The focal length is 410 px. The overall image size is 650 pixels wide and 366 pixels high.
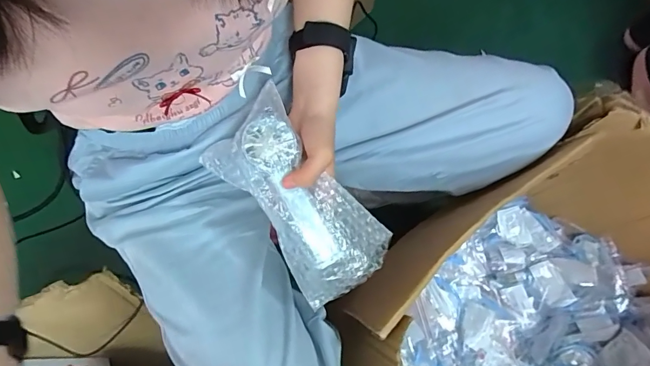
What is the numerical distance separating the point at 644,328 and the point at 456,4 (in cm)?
79.2

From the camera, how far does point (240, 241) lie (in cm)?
43.7

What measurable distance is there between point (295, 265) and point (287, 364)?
90 mm

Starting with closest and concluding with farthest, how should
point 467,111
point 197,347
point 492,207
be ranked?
point 197,347 < point 492,207 < point 467,111

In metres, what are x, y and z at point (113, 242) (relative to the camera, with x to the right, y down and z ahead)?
(-0.243, 0.068, 0.446)

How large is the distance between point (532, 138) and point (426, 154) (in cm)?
12.0

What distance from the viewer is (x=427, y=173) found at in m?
0.557

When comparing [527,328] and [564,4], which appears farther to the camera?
[564,4]

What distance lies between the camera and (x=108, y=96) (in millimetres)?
264

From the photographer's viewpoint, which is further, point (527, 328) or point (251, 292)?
point (527, 328)

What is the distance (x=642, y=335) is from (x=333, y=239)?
55.9 centimetres

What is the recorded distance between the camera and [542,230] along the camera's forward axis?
0.705 meters

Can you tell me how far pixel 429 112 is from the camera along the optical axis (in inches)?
21.07

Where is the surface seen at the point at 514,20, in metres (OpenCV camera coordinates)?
(0.452, -0.389, 1.029)

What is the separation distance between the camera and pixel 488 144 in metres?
0.515

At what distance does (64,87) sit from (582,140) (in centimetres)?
49.0

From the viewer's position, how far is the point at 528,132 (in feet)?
1.623

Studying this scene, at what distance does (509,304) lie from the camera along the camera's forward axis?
2.203 ft

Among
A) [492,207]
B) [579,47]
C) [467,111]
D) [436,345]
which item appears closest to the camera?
[492,207]

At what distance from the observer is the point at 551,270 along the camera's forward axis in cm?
68.1

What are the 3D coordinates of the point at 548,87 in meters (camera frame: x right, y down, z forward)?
(0.251, -0.108, 0.483)

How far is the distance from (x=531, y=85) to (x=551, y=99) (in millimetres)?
27

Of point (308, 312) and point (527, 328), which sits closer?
point (308, 312)
